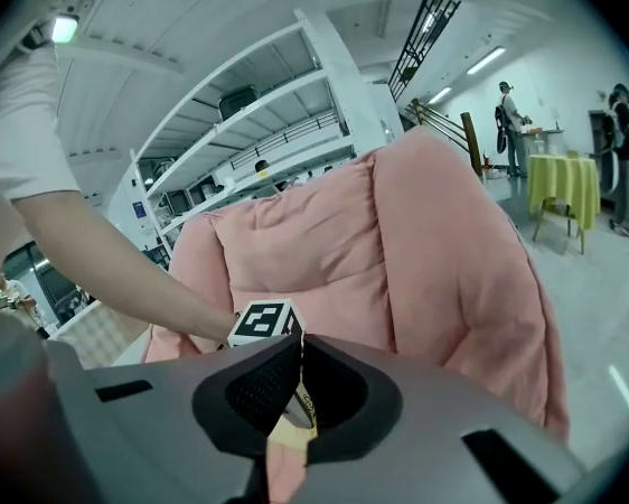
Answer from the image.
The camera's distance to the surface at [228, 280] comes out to 37.8 cm.
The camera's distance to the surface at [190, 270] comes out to 35.5 cm.
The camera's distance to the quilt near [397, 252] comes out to 23.3 cm.
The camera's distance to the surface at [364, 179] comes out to 28.4 cm.
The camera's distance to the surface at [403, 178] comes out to 23.0 cm.
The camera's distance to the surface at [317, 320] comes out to 28.5 cm.
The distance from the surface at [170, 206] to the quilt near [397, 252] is 648.3 cm.
